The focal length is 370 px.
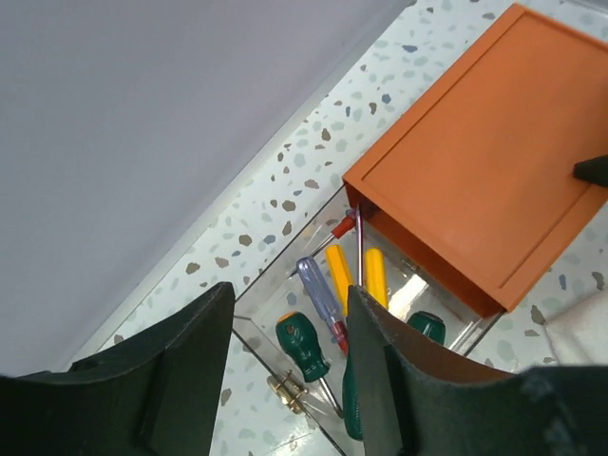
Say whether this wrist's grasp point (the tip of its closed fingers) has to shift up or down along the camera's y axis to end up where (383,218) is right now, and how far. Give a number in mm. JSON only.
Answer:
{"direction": "up", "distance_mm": 37}

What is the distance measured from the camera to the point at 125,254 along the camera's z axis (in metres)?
0.452

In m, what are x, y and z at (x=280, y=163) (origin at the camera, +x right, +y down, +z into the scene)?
(-0.040, -0.090, 0.499)

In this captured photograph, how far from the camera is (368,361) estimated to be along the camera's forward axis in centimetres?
9.5

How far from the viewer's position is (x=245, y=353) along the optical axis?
16.79 inches

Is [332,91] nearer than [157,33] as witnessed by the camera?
No

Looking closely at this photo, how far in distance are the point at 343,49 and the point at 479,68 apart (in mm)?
272

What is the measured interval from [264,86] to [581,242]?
40.8cm

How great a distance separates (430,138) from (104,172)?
30.8 cm

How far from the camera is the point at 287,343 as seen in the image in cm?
31.6

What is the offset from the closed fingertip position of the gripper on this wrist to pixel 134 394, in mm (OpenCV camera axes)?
(-21, 3, -88)

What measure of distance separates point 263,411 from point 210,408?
32.8 cm

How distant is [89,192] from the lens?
1.182 ft

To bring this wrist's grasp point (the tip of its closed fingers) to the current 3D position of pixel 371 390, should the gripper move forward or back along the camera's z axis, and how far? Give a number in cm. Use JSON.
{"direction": "back", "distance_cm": 5.9}

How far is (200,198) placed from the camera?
498 mm

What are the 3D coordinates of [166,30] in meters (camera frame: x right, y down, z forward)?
(-0.127, -0.177, 0.324)

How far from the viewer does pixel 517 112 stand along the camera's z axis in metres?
0.302

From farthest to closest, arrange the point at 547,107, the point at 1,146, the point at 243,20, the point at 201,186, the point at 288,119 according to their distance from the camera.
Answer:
the point at 288,119 > the point at 201,186 > the point at 243,20 > the point at 547,107 > the point at 1,146

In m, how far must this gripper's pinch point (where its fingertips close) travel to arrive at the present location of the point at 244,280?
0.318

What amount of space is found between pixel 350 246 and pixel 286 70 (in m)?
0.245

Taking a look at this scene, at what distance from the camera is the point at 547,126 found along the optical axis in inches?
11.56

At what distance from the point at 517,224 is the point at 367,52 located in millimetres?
368

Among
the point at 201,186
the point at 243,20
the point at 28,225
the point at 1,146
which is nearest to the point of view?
the point at 1,146

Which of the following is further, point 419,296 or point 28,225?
point 419,296

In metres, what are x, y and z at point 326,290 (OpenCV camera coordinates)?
(0.015, 0.054, 0.341)

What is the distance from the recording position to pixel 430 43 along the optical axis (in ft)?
1.689

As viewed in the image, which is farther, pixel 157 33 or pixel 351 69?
pixel 351 69
